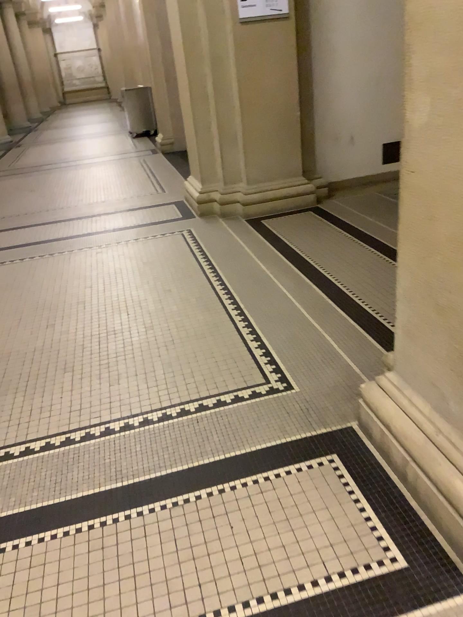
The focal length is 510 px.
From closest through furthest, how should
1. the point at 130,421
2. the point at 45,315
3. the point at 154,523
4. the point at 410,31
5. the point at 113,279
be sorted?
the point at 410,31 < the point at 154,523 < the point at 130,421 < the point at 45,315 < the point at 113,279

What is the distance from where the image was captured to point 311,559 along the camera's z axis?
1483 mm

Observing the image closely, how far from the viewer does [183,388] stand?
7.71ft

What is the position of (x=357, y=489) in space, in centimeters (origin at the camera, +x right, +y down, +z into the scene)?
(42, 62, 170)

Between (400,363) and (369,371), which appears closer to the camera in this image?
(400,363)

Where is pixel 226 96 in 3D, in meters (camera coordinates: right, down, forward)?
(-0.03, -1.82, 4.55)

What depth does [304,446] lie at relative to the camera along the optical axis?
192 cm

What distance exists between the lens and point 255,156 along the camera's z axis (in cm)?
469

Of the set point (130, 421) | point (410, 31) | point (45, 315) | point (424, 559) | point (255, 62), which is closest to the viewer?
point (410, 31)

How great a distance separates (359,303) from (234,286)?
0.84 meters

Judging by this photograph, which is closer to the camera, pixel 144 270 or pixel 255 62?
pixel 144 270

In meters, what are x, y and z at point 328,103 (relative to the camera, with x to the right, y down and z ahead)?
(0.92, -1.86, 4.83)

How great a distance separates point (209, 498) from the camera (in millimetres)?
1729

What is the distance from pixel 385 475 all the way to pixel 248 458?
1.59ft

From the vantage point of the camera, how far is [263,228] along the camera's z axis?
4.39 m

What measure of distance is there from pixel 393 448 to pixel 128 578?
93 cm

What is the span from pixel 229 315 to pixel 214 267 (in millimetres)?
794

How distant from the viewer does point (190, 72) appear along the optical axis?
15.1 ft

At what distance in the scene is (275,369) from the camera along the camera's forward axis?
7.91 feet

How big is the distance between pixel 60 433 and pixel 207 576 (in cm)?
96

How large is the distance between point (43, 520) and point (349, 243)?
283 centimetres

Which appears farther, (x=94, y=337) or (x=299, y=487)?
(x=94, y=337)

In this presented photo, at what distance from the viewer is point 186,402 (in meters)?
2.24
